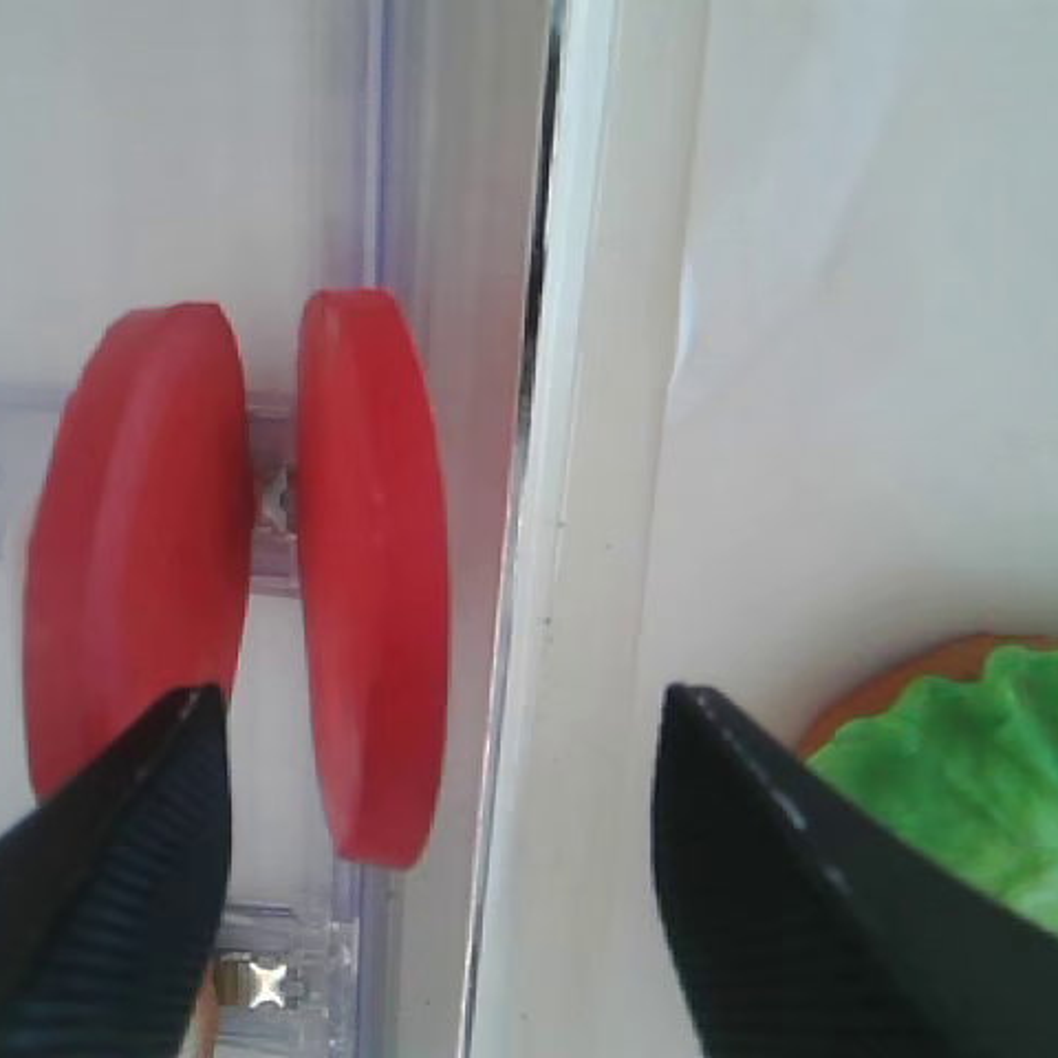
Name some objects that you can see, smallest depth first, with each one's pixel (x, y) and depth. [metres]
red oval object: [371, 503]; 0.116 m
red oval object: [137, 580]; 0.124 m

